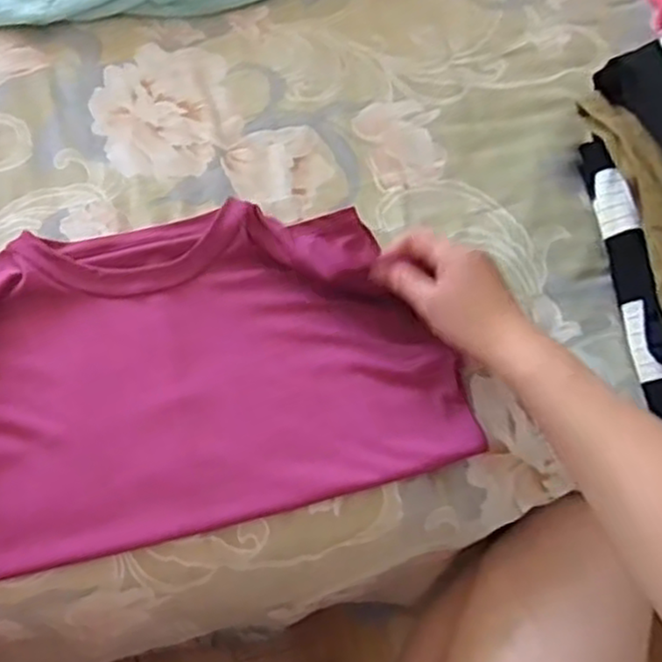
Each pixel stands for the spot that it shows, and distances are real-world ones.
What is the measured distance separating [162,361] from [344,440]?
16.1cm

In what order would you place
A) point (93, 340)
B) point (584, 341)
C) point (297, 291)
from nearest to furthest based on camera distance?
point (93, 340), point (297, 291), point (584, 341)

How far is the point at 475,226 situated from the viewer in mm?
720

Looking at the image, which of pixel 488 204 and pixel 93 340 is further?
pixel 488 204

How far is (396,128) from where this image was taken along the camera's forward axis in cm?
75.1

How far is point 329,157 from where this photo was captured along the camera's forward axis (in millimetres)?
718

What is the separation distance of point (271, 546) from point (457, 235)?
1.119 feet

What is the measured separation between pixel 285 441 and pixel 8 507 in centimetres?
22.5

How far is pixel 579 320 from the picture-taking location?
0.693 m

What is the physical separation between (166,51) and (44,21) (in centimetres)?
13.2

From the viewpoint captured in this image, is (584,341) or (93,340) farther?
(584,341)

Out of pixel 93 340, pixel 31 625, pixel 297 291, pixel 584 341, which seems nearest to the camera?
pixel 31 625

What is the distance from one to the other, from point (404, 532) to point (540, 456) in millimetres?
125

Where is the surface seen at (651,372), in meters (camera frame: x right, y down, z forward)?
(0.249, 0.040, 0.669)

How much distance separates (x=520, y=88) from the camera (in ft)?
2.594

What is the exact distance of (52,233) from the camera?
0.608 m

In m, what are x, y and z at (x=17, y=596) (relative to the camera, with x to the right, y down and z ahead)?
(-0.240, 0.205, 0.476)

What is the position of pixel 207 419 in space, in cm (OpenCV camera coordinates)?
(-10.4, 7.3, 55.2)

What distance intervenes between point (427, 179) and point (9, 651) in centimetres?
60.5

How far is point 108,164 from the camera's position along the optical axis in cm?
65.4

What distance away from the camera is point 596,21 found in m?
0.885

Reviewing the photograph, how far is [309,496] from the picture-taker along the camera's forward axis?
1.820ft
